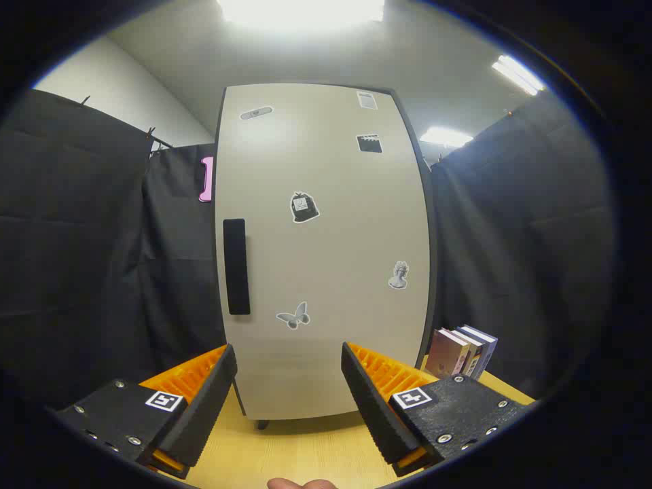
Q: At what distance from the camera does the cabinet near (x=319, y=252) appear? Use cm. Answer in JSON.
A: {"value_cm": 33.9}
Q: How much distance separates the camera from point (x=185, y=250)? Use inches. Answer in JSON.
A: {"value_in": 40.0}
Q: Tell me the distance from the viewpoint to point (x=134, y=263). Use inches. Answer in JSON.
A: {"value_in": 34.2}
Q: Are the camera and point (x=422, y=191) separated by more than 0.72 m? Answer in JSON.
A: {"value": false}
